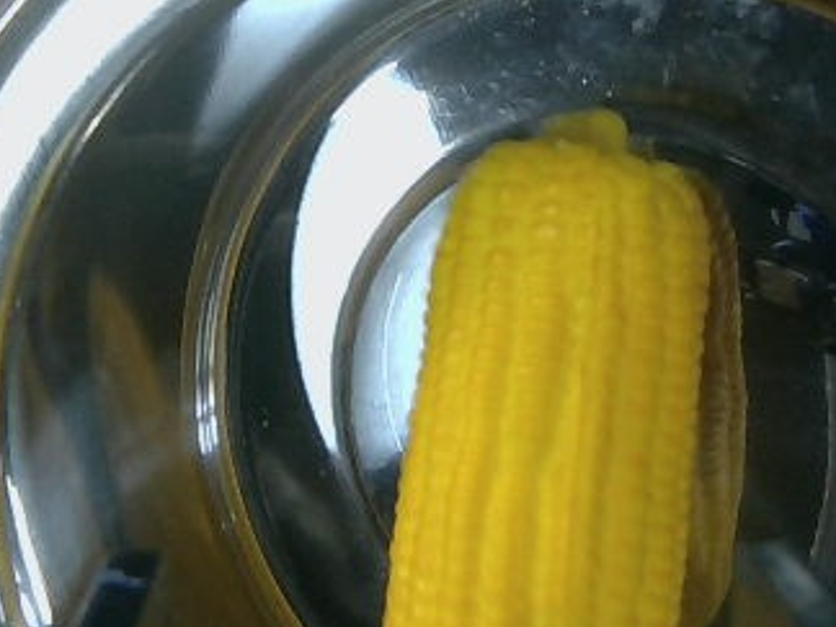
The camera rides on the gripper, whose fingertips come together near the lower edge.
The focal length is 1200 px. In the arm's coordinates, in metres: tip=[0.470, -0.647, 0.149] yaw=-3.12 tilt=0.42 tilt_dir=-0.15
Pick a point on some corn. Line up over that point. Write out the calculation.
Corn: pixel (568, 509)
Where the gripper would land: (512, 529)
Offset right in the picture ≈ 0.008 m
Offset up in the picture ≈ 0.003 m
Picture right, in the arm's axes = (cos(yaw), sin(yaw)) = (cos(-3.12), sin(-3.12)) = (-1.000, -0.022)
Picture up, in the arm's axes = (-sin(yaw), cos(yaw)) = (0.022, -1.000)
Move = offset right * picture right + offset up * picture up = 0.008 * (-1.000, -0.022) + 0.003 * (0.022, -1.000) = (-0.008, -0.003) m
New position = tip + move = (0.470, -0.647) + (-0.008, -0.003) = (0.462, -0.650) m
Distance to move = sqrt((-0.008)^2 + (-0.003)^2) = 0.009 m
Already lined up (within 0.02 m)? 0.009 < 0.02, so yes
